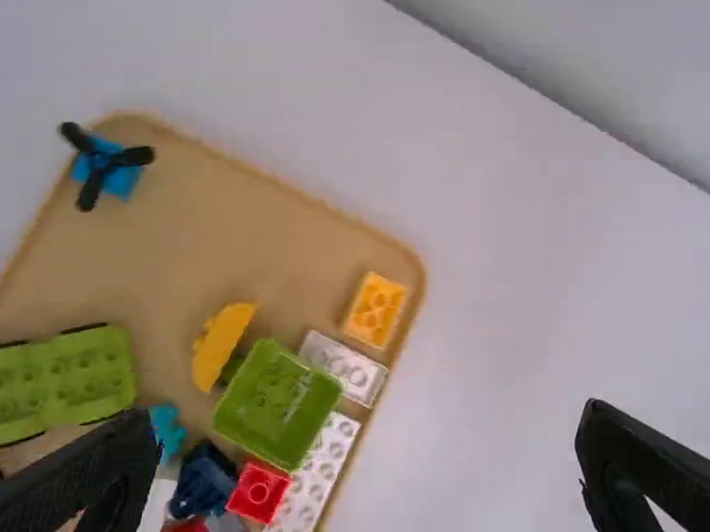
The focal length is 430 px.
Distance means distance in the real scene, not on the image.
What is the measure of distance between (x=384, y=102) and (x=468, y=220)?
119 mm

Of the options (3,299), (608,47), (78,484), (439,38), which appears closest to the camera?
(78,484)

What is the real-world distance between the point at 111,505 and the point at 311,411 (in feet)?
0.703

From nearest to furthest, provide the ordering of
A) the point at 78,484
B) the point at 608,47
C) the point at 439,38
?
the point at 78,484 → the point at 608,47 → the point at 439,38

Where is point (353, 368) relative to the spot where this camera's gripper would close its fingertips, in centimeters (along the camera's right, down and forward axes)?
(-0.9, 3.8, 22.5)

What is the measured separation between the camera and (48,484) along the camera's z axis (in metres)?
0.064

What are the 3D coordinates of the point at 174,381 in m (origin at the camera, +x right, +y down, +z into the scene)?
(-0.134, 0.079, 0.305)

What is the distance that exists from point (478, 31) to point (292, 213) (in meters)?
0.230

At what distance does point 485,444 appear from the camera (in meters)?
0.347

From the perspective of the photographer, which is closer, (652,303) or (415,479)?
(415,479)

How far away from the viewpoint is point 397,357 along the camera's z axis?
333 mm

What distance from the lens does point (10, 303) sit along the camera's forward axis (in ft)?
0.951

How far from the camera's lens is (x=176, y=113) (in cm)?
32.4

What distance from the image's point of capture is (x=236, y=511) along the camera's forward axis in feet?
0.927

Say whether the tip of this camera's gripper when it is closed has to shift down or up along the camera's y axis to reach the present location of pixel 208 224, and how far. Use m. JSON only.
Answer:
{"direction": "up", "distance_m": 0.068}

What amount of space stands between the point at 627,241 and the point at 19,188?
1.601ft

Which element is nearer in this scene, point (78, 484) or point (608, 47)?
point (78, 484)

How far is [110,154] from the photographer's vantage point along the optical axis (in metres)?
0.289

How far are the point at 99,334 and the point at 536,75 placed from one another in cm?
41.0

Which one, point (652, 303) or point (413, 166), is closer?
point (413, 166)

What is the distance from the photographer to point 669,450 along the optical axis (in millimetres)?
69

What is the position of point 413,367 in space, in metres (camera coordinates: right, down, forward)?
(0.038, 0.076, 0.341)

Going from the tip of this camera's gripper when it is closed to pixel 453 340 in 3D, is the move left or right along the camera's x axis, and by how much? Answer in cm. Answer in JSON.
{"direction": "right", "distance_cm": 7.1}

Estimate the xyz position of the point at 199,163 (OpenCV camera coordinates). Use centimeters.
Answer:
(-12.3, -8.0, 32.1)

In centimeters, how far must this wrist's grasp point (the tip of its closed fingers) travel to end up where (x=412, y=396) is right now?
25.5

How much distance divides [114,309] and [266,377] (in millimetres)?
119

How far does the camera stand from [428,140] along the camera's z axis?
0.360 m
